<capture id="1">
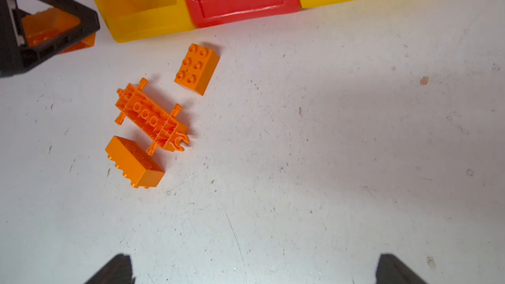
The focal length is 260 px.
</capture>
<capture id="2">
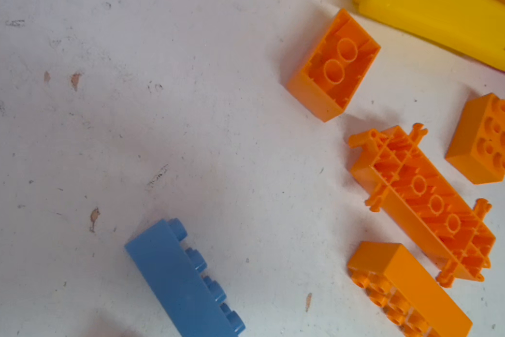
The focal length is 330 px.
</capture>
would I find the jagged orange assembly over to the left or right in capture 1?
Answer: left
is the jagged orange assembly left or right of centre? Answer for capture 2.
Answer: right
